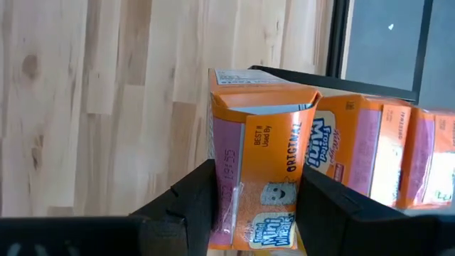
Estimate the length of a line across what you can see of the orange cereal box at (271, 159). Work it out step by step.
Actual size ≈ 3.2 cm
Edge pixels: (215, 159), (304, 160)
Size in the image = √((304 − 215)² + (160 − 159)²) = 89 px
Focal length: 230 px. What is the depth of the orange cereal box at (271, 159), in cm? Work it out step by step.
Distance = focal length × actual size ÷ size in the image = 230 × 3.2 ÷ 89 = 8.3 cm
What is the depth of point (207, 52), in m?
0.38
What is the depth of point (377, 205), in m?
0.06
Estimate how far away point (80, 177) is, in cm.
34.6
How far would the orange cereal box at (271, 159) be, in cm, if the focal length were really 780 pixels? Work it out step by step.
Distance = focal length × actual size ÷ size in the image = 780 × 3.2 ÷ 89 = 28.0 cm
